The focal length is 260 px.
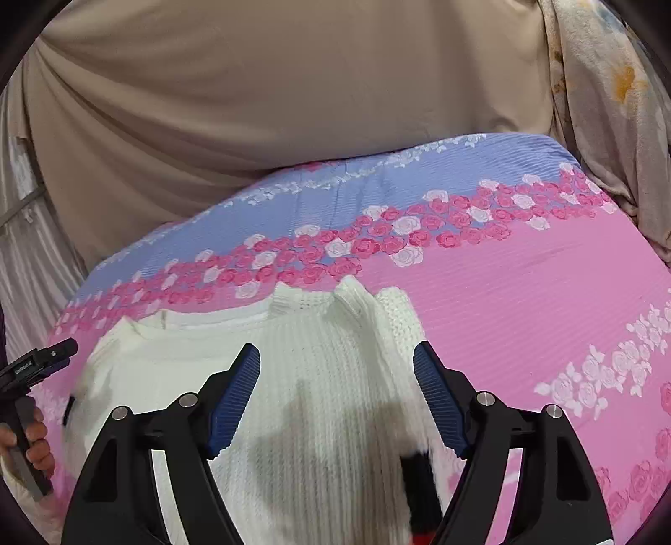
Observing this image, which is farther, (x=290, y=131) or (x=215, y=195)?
(x=215, y=195)

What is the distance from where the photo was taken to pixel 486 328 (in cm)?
18.9

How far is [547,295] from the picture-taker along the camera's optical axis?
18.6 cm

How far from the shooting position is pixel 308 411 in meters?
0.16

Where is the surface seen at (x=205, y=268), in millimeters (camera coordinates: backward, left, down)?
(-384, 210, -19)

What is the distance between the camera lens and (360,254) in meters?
0.30

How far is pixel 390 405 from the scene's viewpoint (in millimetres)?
139

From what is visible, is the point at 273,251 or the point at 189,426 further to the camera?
the point at 273,251

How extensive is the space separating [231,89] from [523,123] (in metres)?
0.54

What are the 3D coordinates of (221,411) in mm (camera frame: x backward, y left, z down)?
(-72, 37, 43)

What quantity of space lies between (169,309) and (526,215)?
0.52 m

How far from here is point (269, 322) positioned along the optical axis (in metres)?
0.24

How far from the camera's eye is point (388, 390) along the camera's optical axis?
5.70 inches

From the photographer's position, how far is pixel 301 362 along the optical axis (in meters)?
0.19

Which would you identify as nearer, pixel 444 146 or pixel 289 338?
pixel 289 338

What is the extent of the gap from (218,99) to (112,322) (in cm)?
47.1

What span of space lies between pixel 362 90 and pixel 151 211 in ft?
2.10

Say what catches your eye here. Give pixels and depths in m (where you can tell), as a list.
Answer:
- bedspread (545, 293): 0.189 m
- sweater (293, 419): 0.158 m
- pale floral cloth (607, 105)
